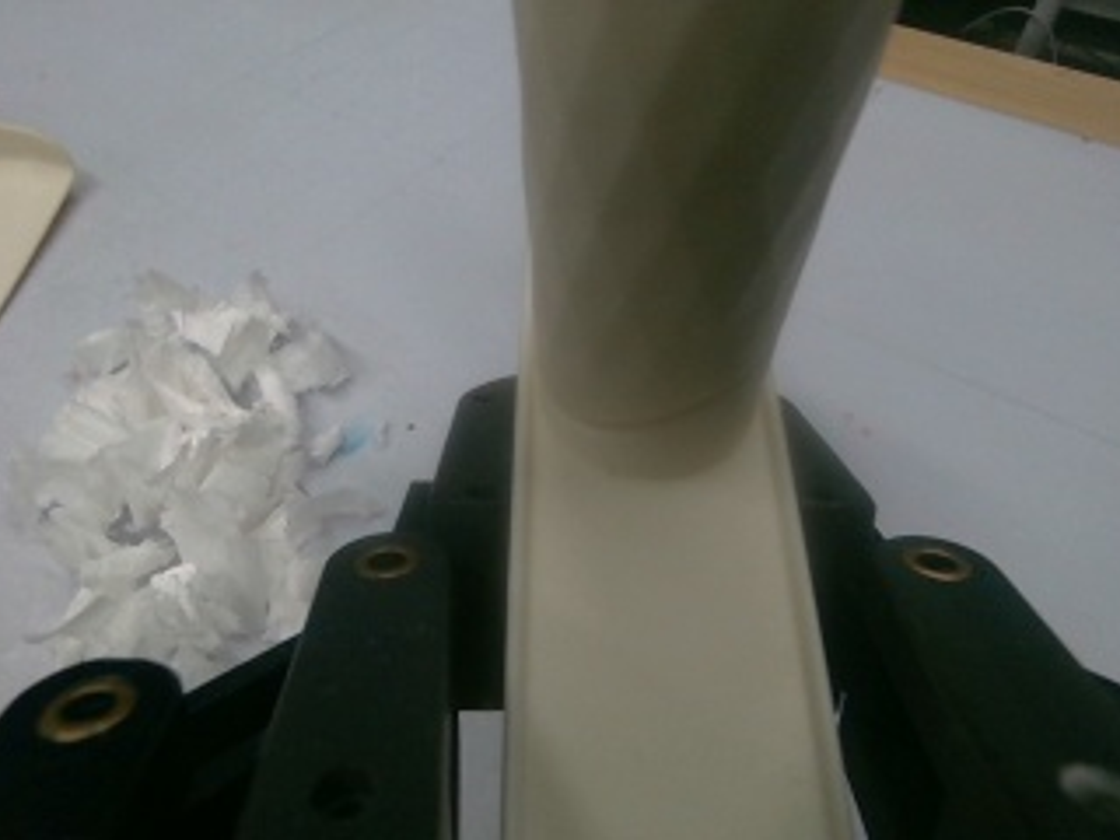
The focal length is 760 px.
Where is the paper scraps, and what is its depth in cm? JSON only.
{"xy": [176, 481], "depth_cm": 18.1}
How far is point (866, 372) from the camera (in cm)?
22.0
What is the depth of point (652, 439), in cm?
8.6
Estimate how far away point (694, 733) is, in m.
0.065
